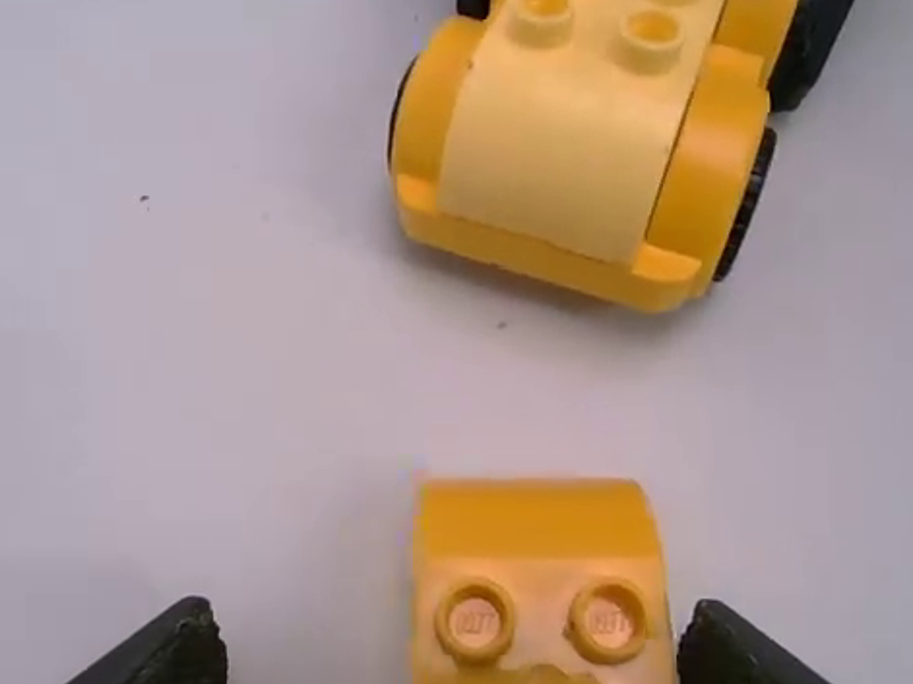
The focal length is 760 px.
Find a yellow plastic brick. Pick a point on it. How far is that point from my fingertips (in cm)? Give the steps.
Where the fingertips would meet: at (448, 642), depth: about 9.5 cm
Yellow plastic brick: at (590, 55), depth: about 10.9 cm
Ahead = object depth - fingertip depth = 10.9 - 9.5 = 1.4 cm
Right of the fingertips: about 2.1 cm
Down from the fingertips: about -8.0 cm
Total distance = sqrt(ahead^2 + right^2 + down^2) = sqrt(1.4^2 + 2.1^2 + (-8.0)^2) = 8.4 cm
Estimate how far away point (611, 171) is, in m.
0.106
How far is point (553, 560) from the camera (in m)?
0.094
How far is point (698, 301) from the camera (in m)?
0.137
